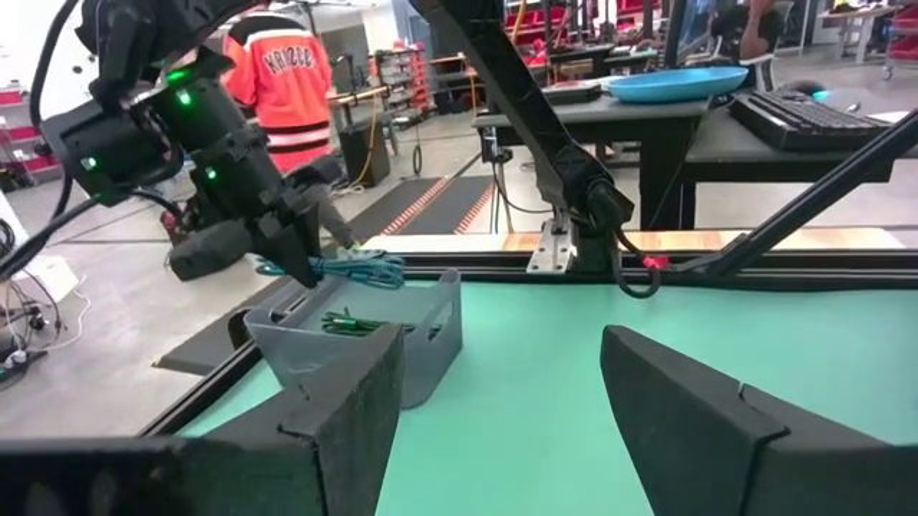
Measured from the fingertips, the grey bin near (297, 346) is thirty-eight centimetres away.
